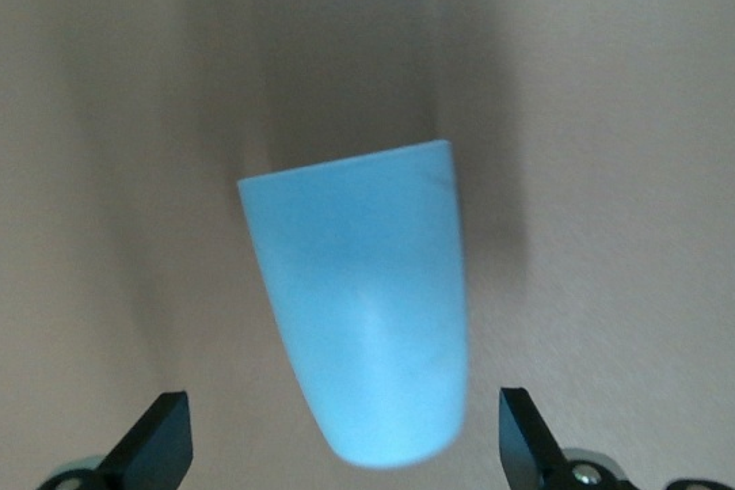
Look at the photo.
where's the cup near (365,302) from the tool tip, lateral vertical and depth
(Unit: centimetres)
right 0.6 cm, up 3.0 cm and forward 0.3 cm
